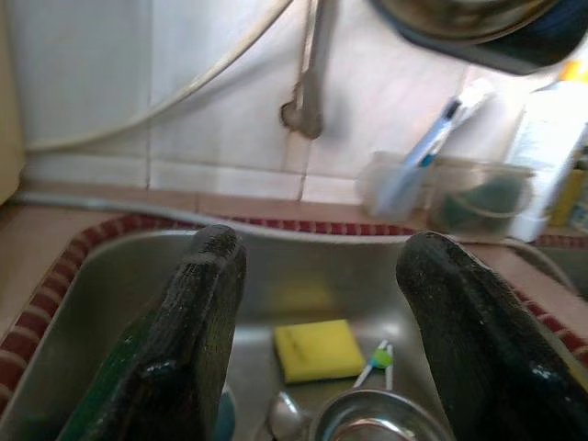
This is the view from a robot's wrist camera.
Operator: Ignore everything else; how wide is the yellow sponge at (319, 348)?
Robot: Approx. 9.8 cm
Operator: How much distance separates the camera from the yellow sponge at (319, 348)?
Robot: Approx. 43.1 cm
